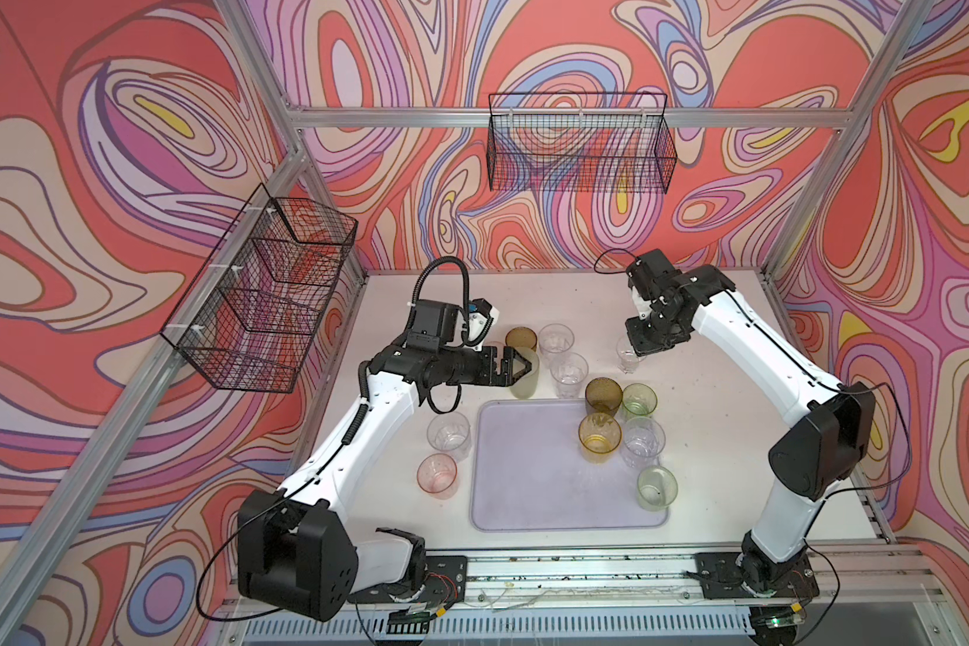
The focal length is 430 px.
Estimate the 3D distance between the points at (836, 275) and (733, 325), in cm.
63.6
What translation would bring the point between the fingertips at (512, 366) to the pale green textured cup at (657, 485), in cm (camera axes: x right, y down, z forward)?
28.2, 24.0, 4.3
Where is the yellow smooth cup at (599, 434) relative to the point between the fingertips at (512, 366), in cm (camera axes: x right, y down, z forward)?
17.6, 15.9, 11.2
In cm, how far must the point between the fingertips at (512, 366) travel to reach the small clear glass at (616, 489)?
32.7
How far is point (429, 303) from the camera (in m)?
0.632
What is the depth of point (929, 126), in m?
0.746
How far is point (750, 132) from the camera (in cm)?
96.1
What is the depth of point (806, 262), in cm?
111.3
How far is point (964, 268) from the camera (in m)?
0.683
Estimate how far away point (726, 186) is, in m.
1.055
